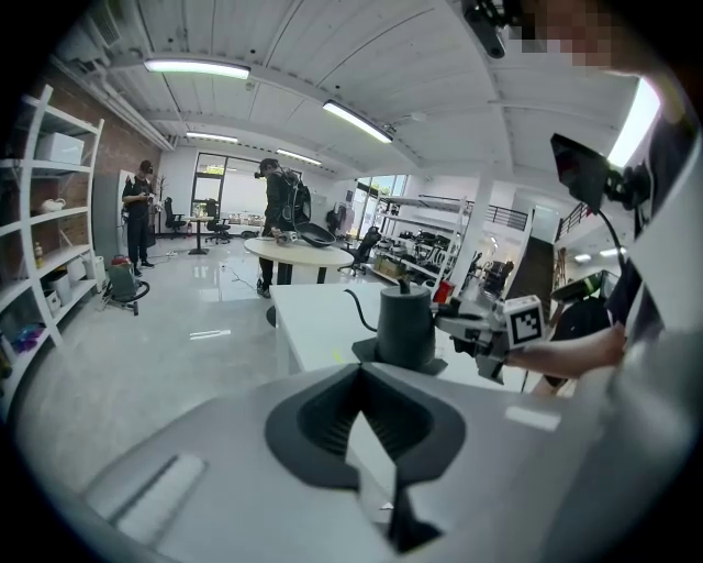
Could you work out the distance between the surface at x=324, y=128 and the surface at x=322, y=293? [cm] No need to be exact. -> Looks like 356 centimetres.
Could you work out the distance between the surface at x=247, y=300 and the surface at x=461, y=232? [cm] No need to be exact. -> Looks like 348 centimetres.
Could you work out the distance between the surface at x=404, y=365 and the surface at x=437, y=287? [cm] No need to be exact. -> Looks like 270 centimetres.
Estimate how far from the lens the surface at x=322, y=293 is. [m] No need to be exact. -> Close to 0.67 metres.
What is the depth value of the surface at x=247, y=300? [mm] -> I'd estimate 1749 millimetres.
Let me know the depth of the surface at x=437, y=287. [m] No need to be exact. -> Close to 2.65 metres.
